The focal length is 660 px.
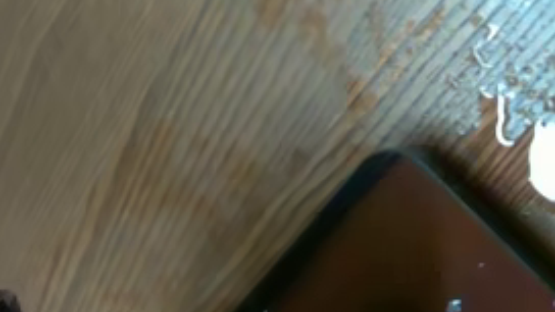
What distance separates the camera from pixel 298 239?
427 mm

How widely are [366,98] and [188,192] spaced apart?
0.15 meters

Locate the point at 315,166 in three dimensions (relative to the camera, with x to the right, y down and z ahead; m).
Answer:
(0.024, 0.006, 0.415)

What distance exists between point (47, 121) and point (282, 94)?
8.38 inches

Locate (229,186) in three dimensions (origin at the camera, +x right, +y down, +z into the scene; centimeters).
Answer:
(-3.1, 1.9, 45.3)

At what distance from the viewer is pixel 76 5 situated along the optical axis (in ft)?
1.60

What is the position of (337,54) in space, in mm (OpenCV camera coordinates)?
(36, -61, 390)

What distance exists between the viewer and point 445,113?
0.36 meters

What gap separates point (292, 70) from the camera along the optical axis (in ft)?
1.34

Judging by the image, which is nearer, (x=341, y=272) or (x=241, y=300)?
(x=341, y=272)

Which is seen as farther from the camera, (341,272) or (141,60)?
(141,60)

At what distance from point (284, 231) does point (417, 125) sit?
11.8 centimetres

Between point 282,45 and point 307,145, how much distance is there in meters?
0.06

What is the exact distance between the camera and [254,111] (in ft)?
1.41

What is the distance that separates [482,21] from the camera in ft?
1.12

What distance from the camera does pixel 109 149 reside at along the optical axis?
19.77 inches

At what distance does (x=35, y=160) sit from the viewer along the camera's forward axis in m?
0.55

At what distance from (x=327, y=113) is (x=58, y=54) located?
0.745ft

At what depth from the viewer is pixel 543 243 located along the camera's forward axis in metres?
0.35

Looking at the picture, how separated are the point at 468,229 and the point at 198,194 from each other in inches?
7.43
